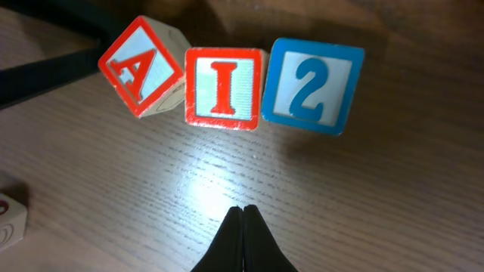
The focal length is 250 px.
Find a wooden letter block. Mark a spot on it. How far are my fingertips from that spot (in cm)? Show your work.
Where the fingertips would meet: pixel (239, 225), depth: about 9.5 cm
Wooden letter block: pixel (225, 70), depth: about 9.0 cm
Ahead = object depth - fingertip depth = 9.0 - 9.5 = -0.5 cm
Right of the fingertips: about -0.5 cm
Down from the fingertips: about -5.8 cm
Total distance = sqrt(ahead^2 + right^2 + down^2) = sqrt((-0.5)^2 + (-0.5)^2 + (-5.8)^2) = 5.8 cm
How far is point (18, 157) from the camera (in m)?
0.17
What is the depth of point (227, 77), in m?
0.09
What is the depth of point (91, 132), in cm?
14.8
